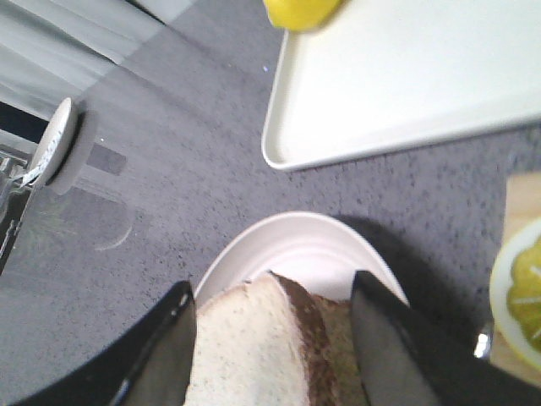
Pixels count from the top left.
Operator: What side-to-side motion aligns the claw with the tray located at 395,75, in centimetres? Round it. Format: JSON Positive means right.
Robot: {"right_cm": 8}
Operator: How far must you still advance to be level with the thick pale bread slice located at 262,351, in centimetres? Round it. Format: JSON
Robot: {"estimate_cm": 4}
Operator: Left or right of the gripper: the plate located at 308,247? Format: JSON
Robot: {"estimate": "right"}
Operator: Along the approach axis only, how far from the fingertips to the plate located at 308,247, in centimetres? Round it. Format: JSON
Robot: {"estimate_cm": 13}
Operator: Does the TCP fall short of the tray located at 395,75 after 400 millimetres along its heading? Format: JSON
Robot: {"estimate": false}
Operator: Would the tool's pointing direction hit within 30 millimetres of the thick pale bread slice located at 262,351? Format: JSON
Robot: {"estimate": false}
